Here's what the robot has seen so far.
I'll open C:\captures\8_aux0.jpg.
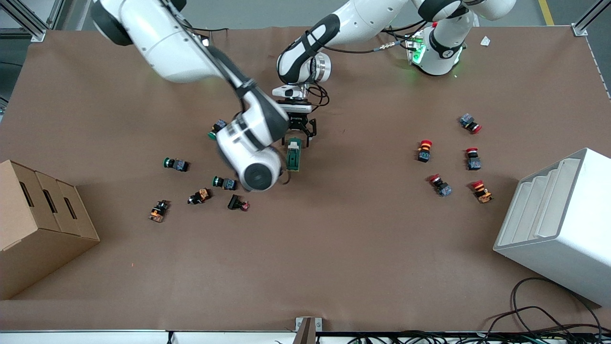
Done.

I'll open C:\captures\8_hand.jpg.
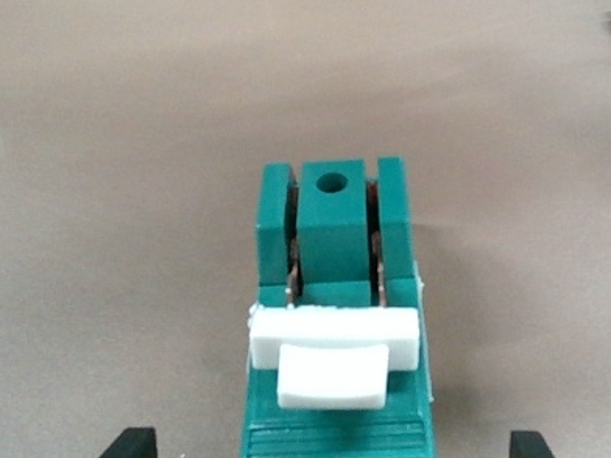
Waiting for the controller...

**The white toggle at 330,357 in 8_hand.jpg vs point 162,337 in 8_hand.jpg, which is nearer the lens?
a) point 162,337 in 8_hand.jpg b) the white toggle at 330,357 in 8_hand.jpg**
b

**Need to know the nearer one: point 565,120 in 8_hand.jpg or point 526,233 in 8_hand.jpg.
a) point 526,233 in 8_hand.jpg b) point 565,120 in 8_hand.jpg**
a

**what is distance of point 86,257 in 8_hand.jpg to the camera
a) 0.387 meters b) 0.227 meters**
b

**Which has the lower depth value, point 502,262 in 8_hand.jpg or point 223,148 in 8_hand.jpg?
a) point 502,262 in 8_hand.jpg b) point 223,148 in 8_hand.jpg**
a

